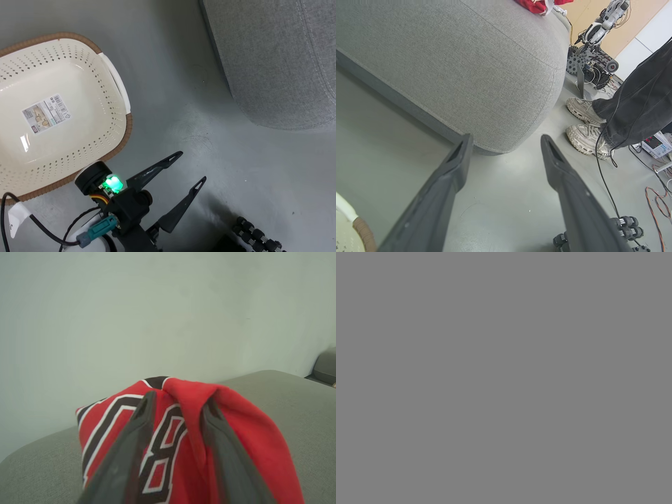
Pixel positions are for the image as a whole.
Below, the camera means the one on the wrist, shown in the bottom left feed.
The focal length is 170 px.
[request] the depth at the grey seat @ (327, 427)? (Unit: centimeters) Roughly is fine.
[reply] About 33 centimeters.
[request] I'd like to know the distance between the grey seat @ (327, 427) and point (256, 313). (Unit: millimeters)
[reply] About 430 millimeters.
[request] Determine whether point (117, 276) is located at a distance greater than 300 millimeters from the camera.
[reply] Yes.
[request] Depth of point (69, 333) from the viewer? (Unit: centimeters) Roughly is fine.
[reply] About 36 centimeters.
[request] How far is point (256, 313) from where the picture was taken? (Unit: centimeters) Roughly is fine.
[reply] About 60 centimeters.
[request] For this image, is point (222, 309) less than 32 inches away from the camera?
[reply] Yes.
